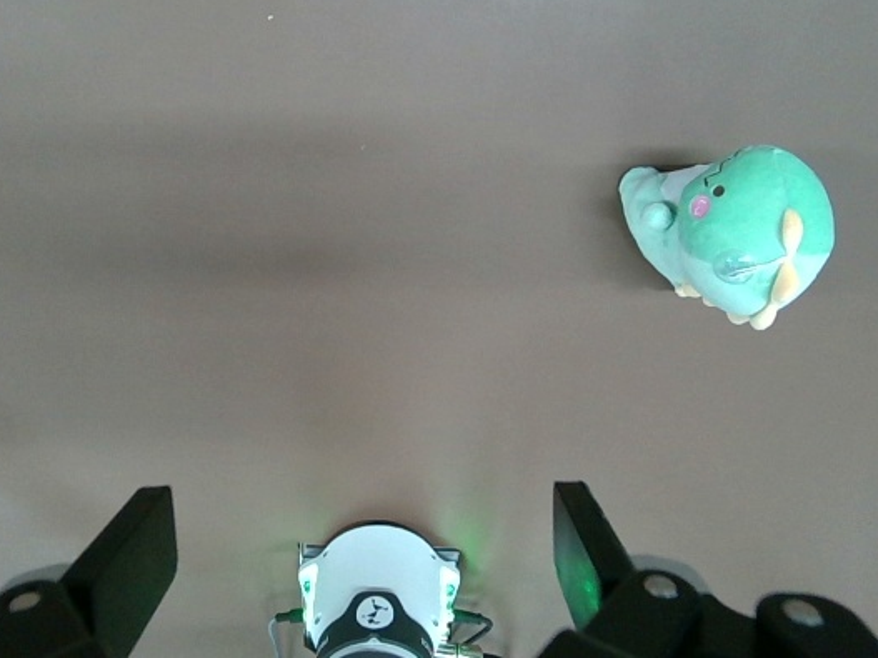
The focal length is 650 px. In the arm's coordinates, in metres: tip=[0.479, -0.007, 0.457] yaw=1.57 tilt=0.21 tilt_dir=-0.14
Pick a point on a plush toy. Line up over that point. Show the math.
Plush toy: at (733, 229)
Spot straight below the gripper: (404, 168)
Error right in the image: about 0.232 m
Error up in the image: about -0.014 m
Image right, in the arm's axes = (cos(yaw), sin(yaw)) = (cos(1.57), sin(1.57)) = (0.001, 1.000)
Image up, in the arm's axes = (-sin(yaw), cos(yaw)) = (-1.000, 0.001)
Move = error right * image right + error up * image up = 0.232 * (0.001, 1.000) + (-0.014) * (-1.000, 0.001) = (0.014, 0.232) m
New position = tip + move = (0.479, -0.007) + (0.014, 0.232) = (0.493, 0.225) m
Length of the move = sqrt(0.014^2 + 0.232^2) = 0.232 m
Lined up to begin with (within 0.02 m)? 0.232 >= 0.02, so no
